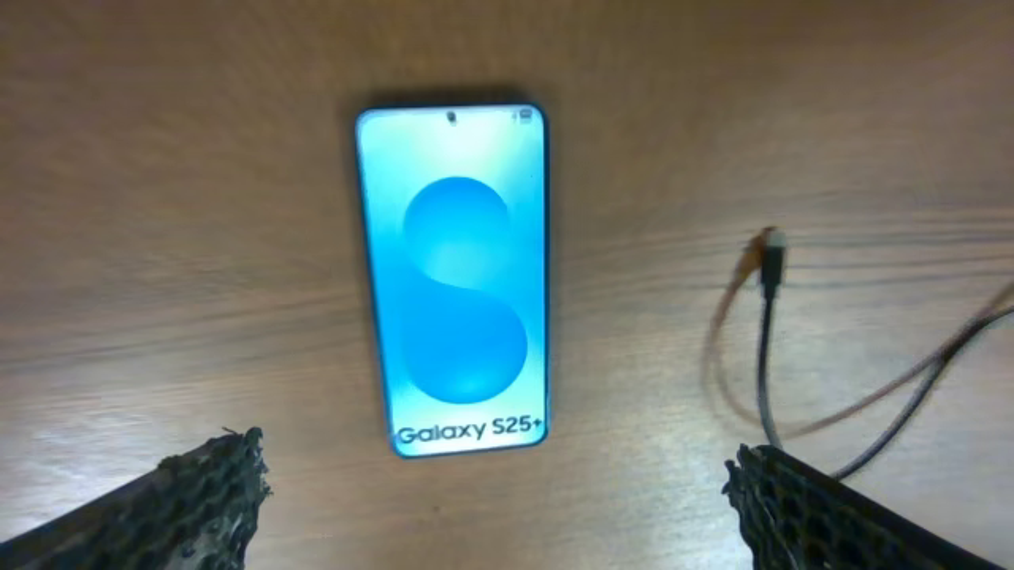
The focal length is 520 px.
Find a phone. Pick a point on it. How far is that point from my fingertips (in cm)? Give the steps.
Where the fingertips would meet: pixel (502, 468), depth ≈ 9.5 cm
Phone: pixel (452, 157), depth ≈ 20.0 cm
Ahead = object depth - fingertip depth = 20.0 - 9.5 = 10.5 cm
Right of the fingertips ≈ -2.1 cm
Down from the fingertips ≈ -8.4 cm
Distance = √(ahead² + right² + down²) = √(10.5² + (-2.1)² + (-8.4)²) = 13.6 cm
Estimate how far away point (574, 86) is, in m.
0.207
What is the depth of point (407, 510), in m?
0.261
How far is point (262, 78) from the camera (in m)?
0.189
